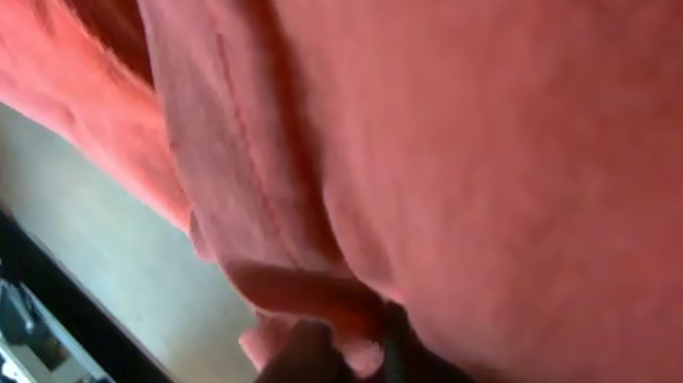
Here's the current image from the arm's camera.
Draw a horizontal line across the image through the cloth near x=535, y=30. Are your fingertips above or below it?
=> below
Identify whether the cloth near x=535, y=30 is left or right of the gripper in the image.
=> right
